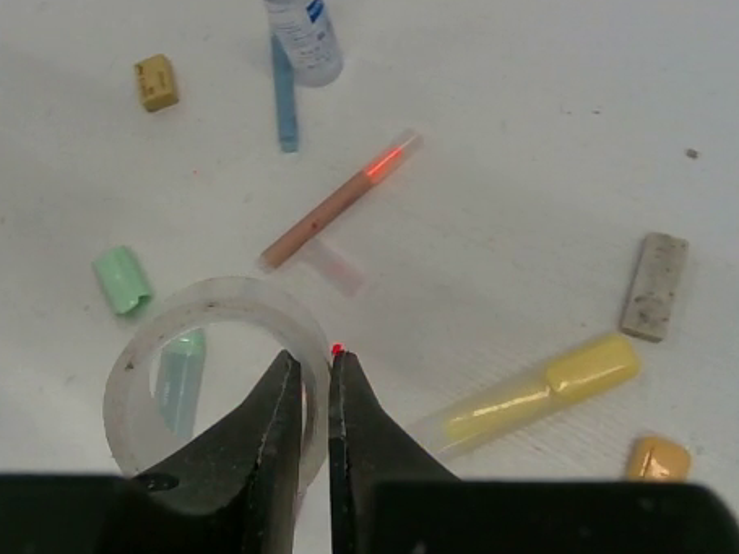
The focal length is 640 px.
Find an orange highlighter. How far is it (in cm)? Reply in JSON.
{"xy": [351, 190], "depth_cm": 36.7}
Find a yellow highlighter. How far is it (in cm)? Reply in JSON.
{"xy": [596, 367], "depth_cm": 30.7}
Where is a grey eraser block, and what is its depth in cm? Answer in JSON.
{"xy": [655, 286], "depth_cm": 31.7}
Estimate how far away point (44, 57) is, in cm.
45.2
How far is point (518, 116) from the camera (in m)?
0.369
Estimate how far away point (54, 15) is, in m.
0.462
